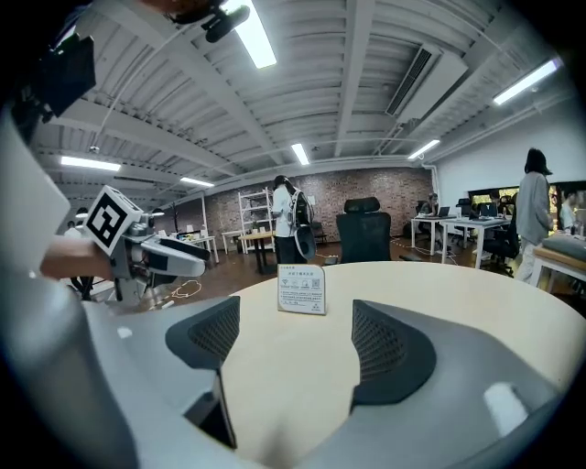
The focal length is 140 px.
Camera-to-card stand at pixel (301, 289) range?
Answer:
About 0.31 meters.
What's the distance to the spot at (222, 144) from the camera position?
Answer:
About 2.64 meters.
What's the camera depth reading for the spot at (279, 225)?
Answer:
About 1.69 meters.
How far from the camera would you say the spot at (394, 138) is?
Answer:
About 2.24 meters.
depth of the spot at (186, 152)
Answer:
About 2.17 meters.
